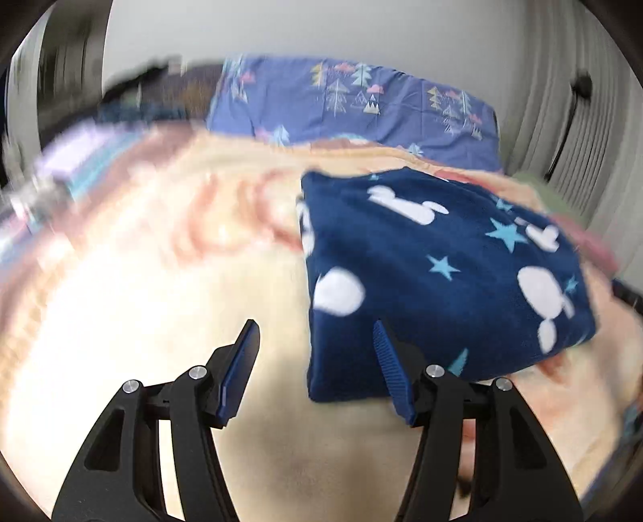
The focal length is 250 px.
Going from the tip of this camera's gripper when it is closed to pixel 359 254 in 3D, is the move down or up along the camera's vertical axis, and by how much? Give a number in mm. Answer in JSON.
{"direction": "up", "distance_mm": 40}

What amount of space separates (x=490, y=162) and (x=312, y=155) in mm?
983

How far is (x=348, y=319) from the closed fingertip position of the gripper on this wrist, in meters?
0.018

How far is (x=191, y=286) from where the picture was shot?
0.564ft

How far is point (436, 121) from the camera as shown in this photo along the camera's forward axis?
95.8 centimetres

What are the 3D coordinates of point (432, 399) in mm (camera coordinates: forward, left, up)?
(64, -37, -44)

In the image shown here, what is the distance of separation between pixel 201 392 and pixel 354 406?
8.7cm

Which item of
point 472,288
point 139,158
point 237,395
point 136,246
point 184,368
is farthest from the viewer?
point 139,158

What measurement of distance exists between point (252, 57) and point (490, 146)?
127.4 cm

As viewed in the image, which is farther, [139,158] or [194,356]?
[139,158]

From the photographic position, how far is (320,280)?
153mm

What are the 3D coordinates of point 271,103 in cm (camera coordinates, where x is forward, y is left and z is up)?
(89.2, 19.9, 68.3)

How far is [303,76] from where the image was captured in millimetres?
873

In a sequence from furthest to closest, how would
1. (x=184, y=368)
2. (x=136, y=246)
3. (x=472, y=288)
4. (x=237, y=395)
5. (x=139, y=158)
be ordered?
(x=139, y=158) → (x=136, y=246) → (x=472, y=288) → (x=184, y=368) → (x=237, y=395)

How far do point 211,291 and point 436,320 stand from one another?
0.509ft

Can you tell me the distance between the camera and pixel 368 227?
0.630ft

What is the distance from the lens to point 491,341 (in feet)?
0.402

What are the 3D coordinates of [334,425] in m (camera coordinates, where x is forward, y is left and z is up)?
(0.110, -0.009, -0.087)

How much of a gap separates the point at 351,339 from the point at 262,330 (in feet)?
0.195

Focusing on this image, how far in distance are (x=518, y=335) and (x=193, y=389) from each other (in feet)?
0.616

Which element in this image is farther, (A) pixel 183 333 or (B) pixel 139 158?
(B) pixel 139 158

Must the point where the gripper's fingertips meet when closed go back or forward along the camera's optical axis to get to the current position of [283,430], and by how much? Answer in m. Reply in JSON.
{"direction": "back", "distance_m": 0.024}

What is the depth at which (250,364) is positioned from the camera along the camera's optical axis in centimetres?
9.9

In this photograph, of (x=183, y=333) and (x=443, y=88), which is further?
(x=443, y=88)

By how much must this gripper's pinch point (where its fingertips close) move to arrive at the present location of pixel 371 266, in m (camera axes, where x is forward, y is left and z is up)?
(0.029, -0.036, 0.032)

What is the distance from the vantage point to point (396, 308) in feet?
0.455

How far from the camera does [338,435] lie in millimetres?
106
